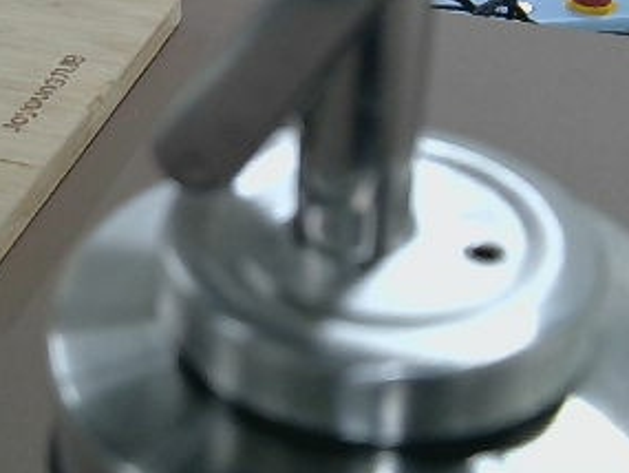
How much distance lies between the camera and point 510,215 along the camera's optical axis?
0.505 feet

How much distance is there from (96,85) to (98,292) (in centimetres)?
29.8

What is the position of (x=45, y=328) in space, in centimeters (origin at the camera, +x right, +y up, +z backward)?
(-9.0, -3.1, -33.5)

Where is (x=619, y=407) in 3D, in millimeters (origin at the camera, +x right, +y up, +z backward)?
(42, -23, -145)

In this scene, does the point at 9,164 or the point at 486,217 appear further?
the point at 9,164

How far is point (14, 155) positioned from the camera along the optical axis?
38.8cm

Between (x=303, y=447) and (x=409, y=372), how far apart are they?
18mm

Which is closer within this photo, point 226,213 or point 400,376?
point 400,376

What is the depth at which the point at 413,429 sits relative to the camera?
5.16 inches

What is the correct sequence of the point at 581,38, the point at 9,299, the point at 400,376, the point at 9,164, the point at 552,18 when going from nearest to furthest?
the point at 400,376
the point at 9,299
the point at 9,164
the point at 581,38
the point at 552,18

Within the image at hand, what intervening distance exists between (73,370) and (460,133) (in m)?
0.33

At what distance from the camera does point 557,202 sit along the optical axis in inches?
6.20

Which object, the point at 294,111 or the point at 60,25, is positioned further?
the point at 60,25

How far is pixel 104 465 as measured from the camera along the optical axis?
0.13 metres

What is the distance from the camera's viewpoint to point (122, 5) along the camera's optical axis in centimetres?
50.4

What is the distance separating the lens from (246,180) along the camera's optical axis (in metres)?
0.16

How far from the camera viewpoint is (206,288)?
0.14m

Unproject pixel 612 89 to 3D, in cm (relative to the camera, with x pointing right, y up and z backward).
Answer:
(14.0, 7.0, -49.4)

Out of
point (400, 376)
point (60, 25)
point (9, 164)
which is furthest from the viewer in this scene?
point (60, 25)

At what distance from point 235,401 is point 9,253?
25.0 cm

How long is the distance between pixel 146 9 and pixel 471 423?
0.41m

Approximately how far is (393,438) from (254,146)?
41 millimetres

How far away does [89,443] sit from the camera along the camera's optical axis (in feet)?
0.45
